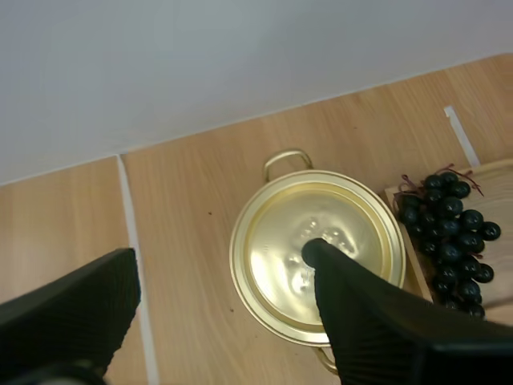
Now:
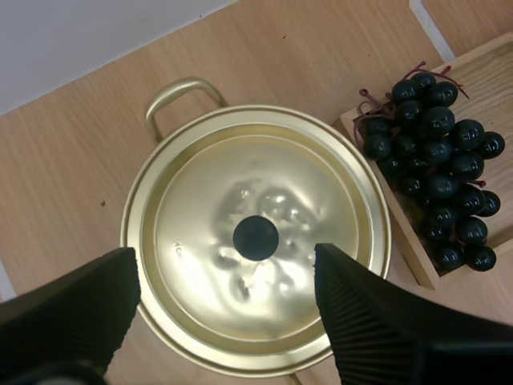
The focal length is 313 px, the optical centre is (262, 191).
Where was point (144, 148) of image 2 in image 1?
[245, 183]
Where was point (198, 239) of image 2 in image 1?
[278, 246]
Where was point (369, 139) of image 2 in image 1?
[403, 209]
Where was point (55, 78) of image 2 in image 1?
[200, 127]
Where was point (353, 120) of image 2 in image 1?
[394, 194]
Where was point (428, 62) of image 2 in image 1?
[457, 164]
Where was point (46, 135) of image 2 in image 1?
[185, 161]
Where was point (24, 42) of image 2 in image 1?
[197, 107]
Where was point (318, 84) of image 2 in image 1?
[374, 164]
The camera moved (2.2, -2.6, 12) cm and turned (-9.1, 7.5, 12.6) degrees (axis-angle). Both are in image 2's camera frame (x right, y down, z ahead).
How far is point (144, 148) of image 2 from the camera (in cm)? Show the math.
In image 1: (245, 183)
Lens distortion: small
Without the rotation = (245, 183) rotated by (9.1, -7.5, -12.6) degrees = (196, 141)
Shift in x = 196 − 144 = 52 px
Pixels from centre = 196 − 262 = -66 px
Depth = (focal length × move right − pixels from centre × move ahead) / shift = (313 × 2.2 − (-66) × 12) / 52 = (688.6 − (-792)) / 52 = 1480.6 / 52 = 28.5 cm
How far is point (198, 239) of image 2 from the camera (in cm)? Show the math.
In image 1: (278, 246)
Lens distortion: small
Without the rotation = (278, 246) rotated by (9.1, -7.5, -12.6) degrees = (243, 196)
Shift in x = 243 − 198 = 45 px
Pixels from centre = 243 − 262 = -19 px
Depth = (focal length × move right − pixels from centre × move ahead) / shift = (313 × 2.2 − (-19) × 12) / 45 = (688.6 − (-228)) / 45 = 916.6 / 45 = 20.4 cm
